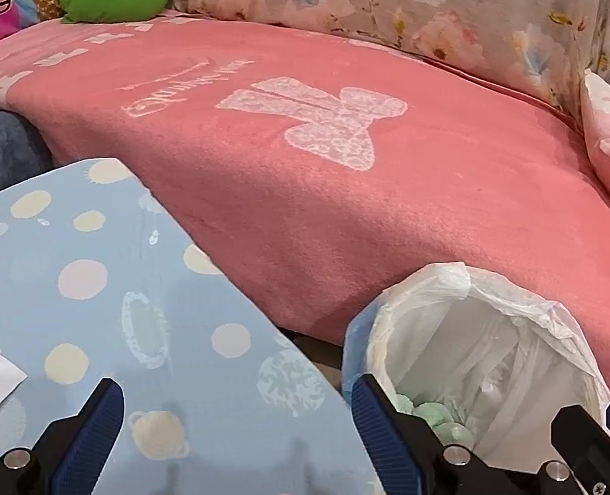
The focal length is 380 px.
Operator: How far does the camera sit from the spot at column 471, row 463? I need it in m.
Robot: It's about 0.071 m away.
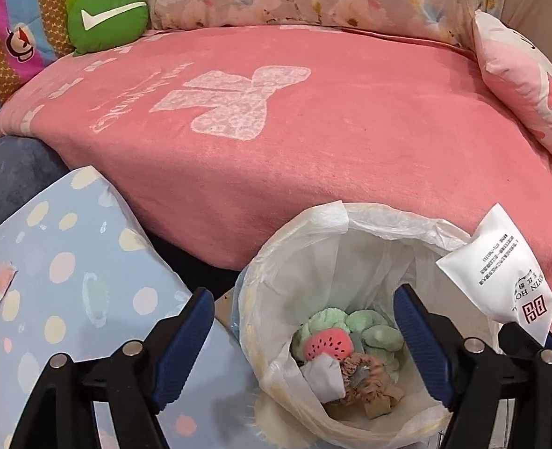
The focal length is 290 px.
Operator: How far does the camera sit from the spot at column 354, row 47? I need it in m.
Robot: It's about 0.598 m away.
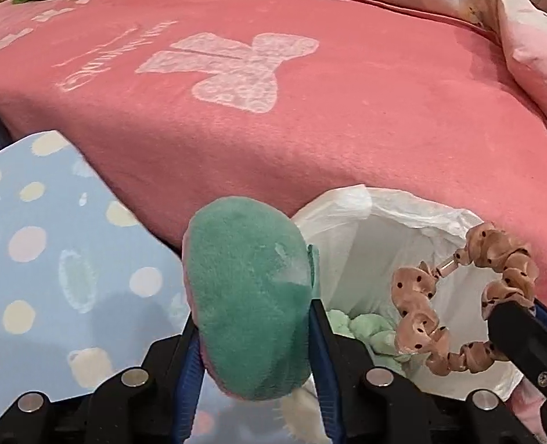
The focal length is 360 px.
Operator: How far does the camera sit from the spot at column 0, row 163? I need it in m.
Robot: It's about 0.372 m away.
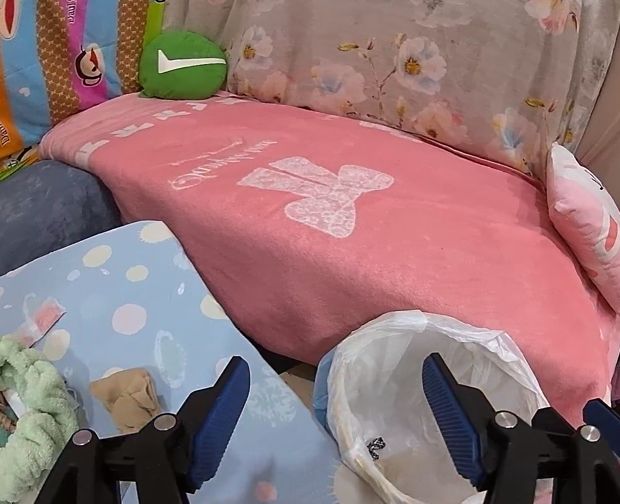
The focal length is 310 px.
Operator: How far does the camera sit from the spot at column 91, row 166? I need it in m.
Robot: It's about 0.592 m away.
